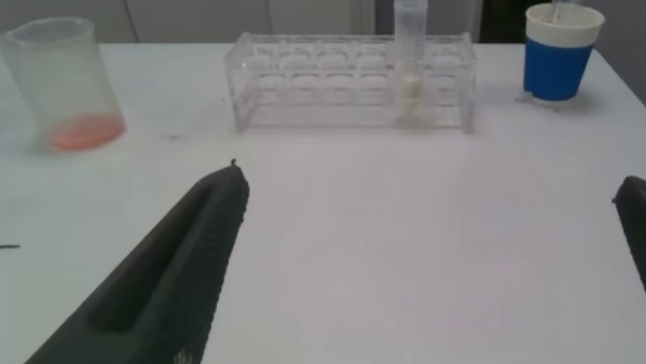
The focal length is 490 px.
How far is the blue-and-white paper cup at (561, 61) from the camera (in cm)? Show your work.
Actual span ≈ 9.6 cm
Edges: (560, 99), (565, 5)
Span in the image = √((565 - 560)² + (99 - 5)²) = 94 px
Depth = focal length × actual span / span in the image = 490 × 9.6 / 94 = 50.0 cm
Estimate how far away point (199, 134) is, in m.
0.486
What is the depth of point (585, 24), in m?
0.498
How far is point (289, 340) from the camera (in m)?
0.295
